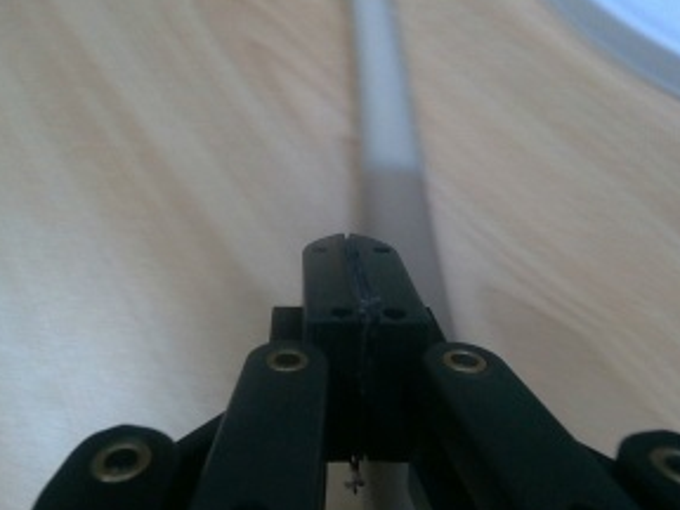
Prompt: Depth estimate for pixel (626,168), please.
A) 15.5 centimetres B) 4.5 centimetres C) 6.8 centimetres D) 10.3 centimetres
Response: A

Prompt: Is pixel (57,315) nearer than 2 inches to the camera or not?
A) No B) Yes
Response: A

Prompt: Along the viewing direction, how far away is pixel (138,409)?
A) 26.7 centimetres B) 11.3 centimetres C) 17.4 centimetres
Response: B

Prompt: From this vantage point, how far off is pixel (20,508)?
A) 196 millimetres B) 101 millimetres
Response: B

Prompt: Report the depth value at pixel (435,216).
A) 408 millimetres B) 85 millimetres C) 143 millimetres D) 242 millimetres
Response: C

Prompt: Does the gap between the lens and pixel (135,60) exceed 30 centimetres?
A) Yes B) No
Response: B

